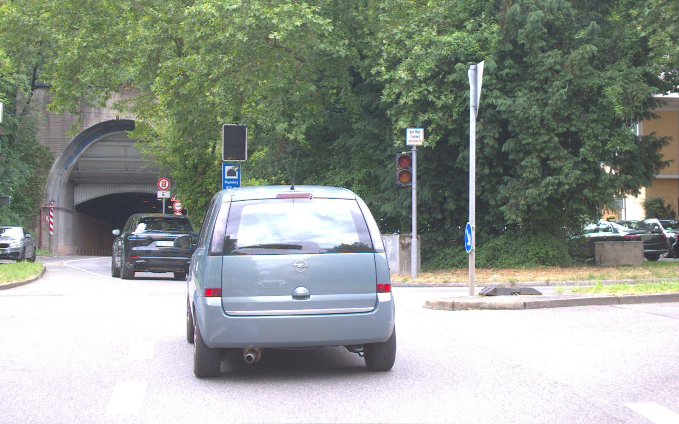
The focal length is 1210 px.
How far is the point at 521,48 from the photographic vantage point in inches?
1089

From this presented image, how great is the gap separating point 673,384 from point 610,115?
18.5 meters

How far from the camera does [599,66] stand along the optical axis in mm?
26319

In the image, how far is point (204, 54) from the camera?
127 feet

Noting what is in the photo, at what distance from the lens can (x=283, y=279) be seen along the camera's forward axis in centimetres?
908

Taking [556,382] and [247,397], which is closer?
[247,397]

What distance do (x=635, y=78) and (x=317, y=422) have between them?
20398mm

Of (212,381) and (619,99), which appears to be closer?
(212,381)

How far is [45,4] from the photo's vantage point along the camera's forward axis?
4489cm

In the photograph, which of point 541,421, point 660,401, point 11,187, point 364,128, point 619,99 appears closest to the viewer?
point 541,421

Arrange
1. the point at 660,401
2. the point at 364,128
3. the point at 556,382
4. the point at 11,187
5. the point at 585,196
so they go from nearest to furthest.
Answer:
the point at 660,401 → the point at 556,382 → the point at 585,196 → the point at 364,128 → the point at 11,187

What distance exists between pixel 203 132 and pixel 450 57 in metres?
12.2

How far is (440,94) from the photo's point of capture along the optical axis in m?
29.4

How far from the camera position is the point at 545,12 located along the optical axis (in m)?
27.4

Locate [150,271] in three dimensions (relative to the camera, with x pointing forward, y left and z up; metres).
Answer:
(29.17, 4.51, -1.53)

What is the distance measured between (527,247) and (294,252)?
69.1ft

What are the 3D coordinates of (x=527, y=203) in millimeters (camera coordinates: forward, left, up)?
(28568, -4495, 95)

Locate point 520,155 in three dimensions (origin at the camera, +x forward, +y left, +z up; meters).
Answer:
(29.11, -4.40, 1.23)

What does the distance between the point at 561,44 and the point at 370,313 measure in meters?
19.5

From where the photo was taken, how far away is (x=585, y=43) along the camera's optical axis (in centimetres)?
2764

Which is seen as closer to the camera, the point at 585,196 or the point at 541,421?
the point at 541,421

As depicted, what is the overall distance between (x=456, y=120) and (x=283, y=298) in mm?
20298

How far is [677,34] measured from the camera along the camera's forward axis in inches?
1085
